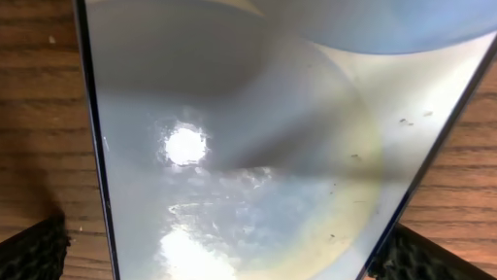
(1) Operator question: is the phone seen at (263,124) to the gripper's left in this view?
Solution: no
